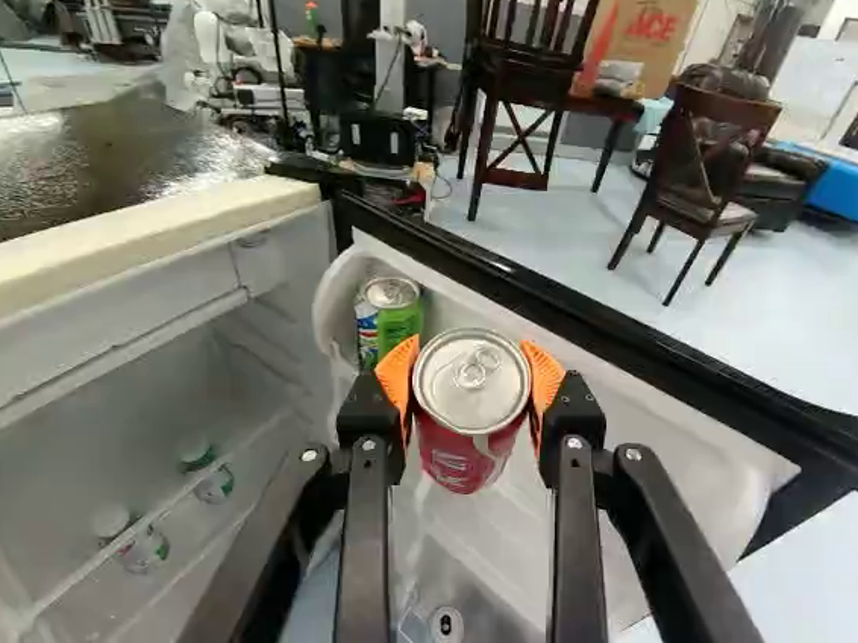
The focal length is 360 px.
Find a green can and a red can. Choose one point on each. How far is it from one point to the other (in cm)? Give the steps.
Green can: at (388, 302), depth ≈ 32.8 cm
Red can: at (472, 376), depth ≈ 16.3 cm
Gap across the image ≈ 8.3 cm
Depth gap = 32.8 - 16.3 = 16.5 cm
Distance = √(gap across the image² + depth gap²) = √(8.3² + 16.5²) = 18.5 cm
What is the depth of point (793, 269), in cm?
238.9
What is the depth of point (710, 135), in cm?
159.3
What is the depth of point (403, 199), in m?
1.711
